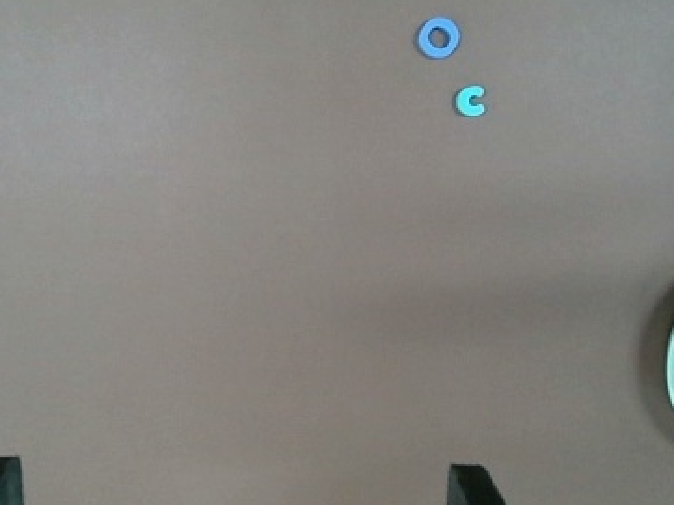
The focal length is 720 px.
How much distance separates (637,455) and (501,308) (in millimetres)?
189

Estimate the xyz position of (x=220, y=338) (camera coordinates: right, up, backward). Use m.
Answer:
(-0.103, -0.075, -0.636)

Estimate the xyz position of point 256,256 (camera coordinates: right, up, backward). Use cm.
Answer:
(-7.1, -0.3, -62.7)

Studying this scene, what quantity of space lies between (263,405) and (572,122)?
365 millimetres

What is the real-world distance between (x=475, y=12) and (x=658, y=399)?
1.251 feet

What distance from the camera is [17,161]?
23.53 inches

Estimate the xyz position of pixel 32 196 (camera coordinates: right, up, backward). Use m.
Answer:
(-0.263, 0.048, -0.604)

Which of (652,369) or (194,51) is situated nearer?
(194,51)

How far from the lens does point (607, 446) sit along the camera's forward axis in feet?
2.227

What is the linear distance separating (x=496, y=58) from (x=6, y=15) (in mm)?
415

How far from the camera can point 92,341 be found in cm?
62.8

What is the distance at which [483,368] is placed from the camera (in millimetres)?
658

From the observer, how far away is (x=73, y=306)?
0.621 metres

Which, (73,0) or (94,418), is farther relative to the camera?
(94,418)

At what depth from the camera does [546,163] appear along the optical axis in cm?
63.3

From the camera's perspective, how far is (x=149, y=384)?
0.638 metres

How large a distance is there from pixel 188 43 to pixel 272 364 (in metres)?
0.287

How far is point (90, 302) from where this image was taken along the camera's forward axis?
2.041ft

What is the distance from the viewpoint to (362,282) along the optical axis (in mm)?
637

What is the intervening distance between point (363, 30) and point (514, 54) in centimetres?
13.0
